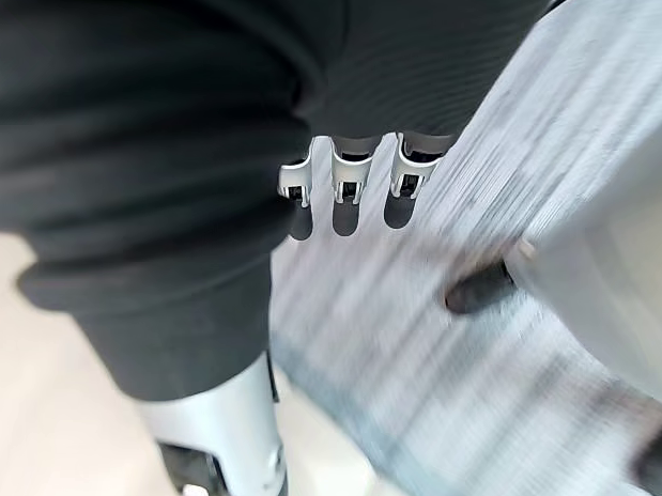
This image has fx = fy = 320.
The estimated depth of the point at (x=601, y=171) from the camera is 541 mm.
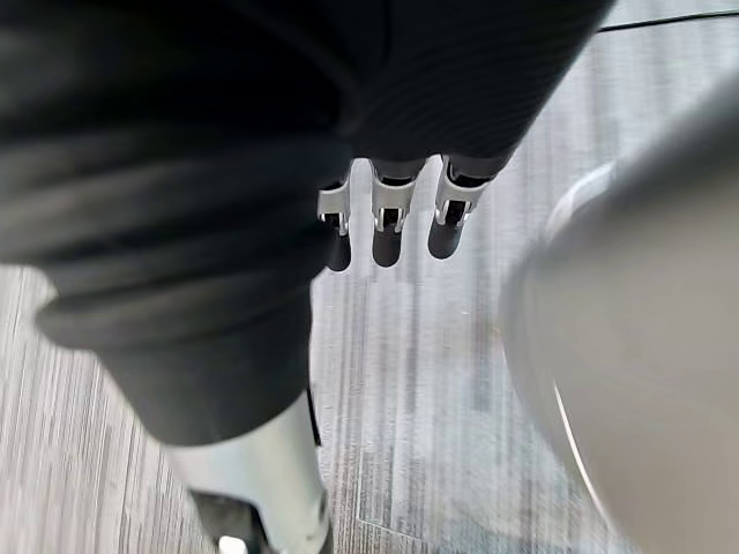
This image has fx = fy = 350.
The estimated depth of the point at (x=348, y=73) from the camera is 55 mm.
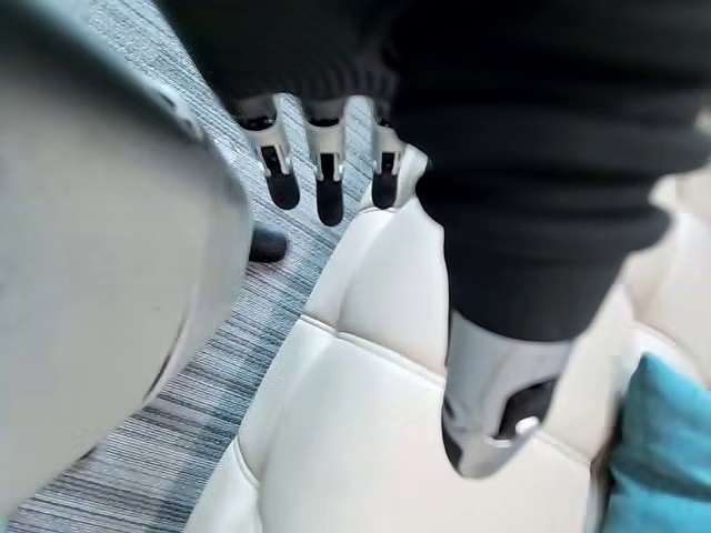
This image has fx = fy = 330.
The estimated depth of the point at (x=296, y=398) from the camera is 396 mm.
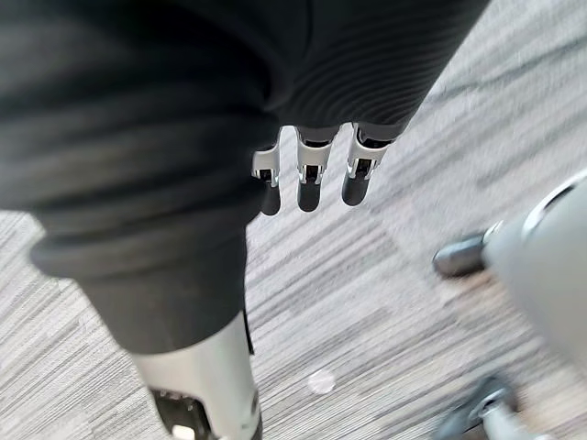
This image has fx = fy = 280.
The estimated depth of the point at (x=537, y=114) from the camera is 482 mm.
